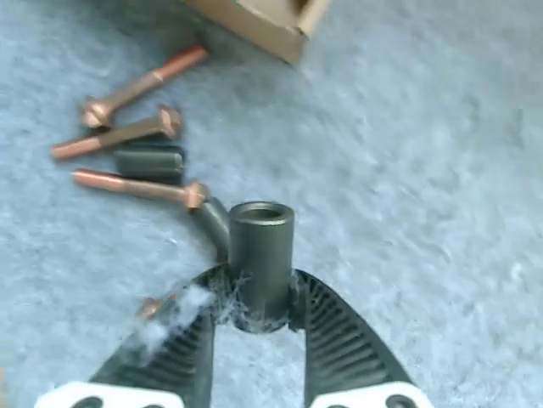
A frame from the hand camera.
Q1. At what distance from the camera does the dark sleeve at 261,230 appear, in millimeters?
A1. It's about 99 mm away.

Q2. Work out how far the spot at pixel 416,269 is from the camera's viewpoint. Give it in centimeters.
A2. Roughly 22.5 cm from the viewpoint.

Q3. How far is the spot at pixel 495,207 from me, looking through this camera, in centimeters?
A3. Around 22.4 cm.

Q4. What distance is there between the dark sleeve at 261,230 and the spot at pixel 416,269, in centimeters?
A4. Around 15.5 cm, point to point.

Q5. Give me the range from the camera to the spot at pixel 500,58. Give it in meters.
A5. Close to 0.217 m.

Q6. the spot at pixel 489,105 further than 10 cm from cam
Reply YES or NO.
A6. YES

